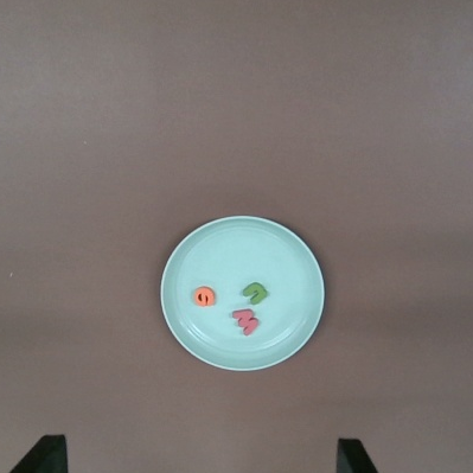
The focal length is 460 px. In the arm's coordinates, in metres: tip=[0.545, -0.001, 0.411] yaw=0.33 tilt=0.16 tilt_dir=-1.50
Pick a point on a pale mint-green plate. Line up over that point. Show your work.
Pale mint-green plate: pixel (231, 253)
Going straight down, the gripper lands at: (237, 240)
Error right in the picture ≈ -0.007 m
Error up in the picture ≈ -0.017 m
Picture right, in the arm's axes = (cos(yaw), sin(yaw)) = (cos(0.33), sin(0.33)) = (0.946, 0.324)
Picture up, in the arm's axes = (-sin(yaw), cos(yaw)) = (-0.324, 0.946)
Move = error right × picture right + error up × picture up = -0.007 × (0.946, 0.324) + (-0.017) × (-0.324, 0.946) = (-0.001, -0.018) m
Target = tip + move = (0.545, -0.001) + (-0.001, -0.018) = (0.544, -0.019) m
Distance to move = √((-0.001)² + (-0.018)²) = 0.018 m
Lined up already (within 0.02 m)? 0.018 < 0.02, so yes
